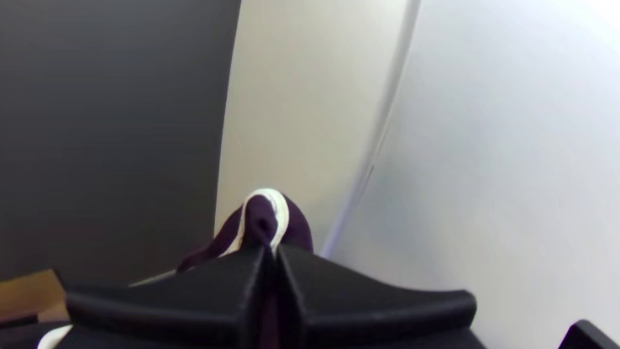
Looking at the spot at pixel <230, 94> and the spot at pixel <427, 50>, the camera sits closer to the spot at pixel <427, 50>.
Between the spot at pixel <429, 189> and the spot at pixel <354, 254>, the one closer to the camera is the spot at pixel <429, 189>.
From the viewpoint of this photo, the spot at pixel <217, 273> is 63 millimeters away.
Between the spot at pixel <275, 130> and the spot at pixel <88, 106>, the greater distance from the camera belongs to the spot at pixel <275, 130>.
